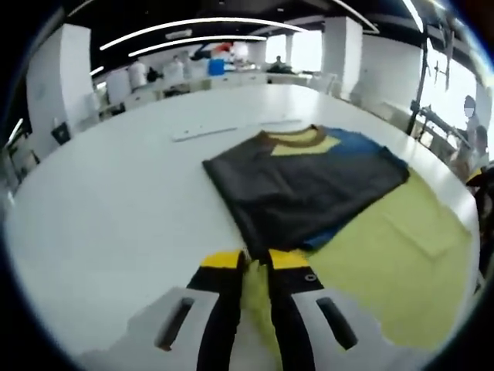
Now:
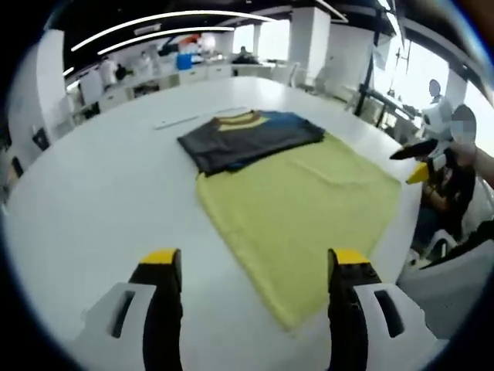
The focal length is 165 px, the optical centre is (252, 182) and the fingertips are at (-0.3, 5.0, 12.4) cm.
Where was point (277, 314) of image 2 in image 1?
out of view
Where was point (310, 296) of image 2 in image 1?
out of view
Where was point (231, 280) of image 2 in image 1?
out of view
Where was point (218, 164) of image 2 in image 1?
[284, 236]
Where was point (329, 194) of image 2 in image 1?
[435, 275]
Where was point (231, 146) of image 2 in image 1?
[300, 191]
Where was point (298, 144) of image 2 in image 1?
[389, 189]
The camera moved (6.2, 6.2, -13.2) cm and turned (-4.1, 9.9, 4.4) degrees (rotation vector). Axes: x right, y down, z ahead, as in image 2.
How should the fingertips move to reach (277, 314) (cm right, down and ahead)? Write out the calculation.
Match in image 1: out of view, so can't triangulate
Estimated depth ≈ 11.9 cm
Right of the camera ≈ 2.4 cm
Down from the camera ≈ 12.8 cm
Offset = (right, down, depth) - fingertips = (2.4, 12.8, 11.9) - (-0.3, 5.0, 12.4) = (2.7, 7.8, -0.5) cm
Would the fingertips close on that exact spot? no
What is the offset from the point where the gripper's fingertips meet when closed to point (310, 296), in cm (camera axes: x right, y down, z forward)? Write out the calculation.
Match in image 1: out of view, so can't triangulate
Estimated depth ≈ 13.2 cm
Right of the camera ≈ 6.0 cm
Down from the camera ≈ 11.8 cm
Offset = (right, down, depth) - fingertips = (6.0, 11.8, 13.2) - (-0.3, 5.0, 12.4) = (6.3, 6.8, 0.8) cm
Would the fingertips close on that exact spot? no
